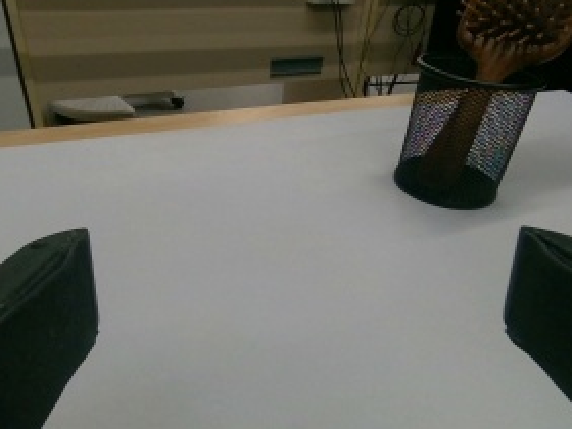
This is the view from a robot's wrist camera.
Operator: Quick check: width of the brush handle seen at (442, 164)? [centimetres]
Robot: 2.4 centimetres.
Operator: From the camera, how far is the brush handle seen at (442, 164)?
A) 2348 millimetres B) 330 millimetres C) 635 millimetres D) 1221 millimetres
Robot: B
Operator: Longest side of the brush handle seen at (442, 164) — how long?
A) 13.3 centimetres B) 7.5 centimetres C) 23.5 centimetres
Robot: B
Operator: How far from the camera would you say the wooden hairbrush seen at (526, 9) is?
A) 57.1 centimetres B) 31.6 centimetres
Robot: B
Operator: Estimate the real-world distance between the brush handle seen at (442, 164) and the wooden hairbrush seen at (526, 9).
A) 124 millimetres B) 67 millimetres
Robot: A
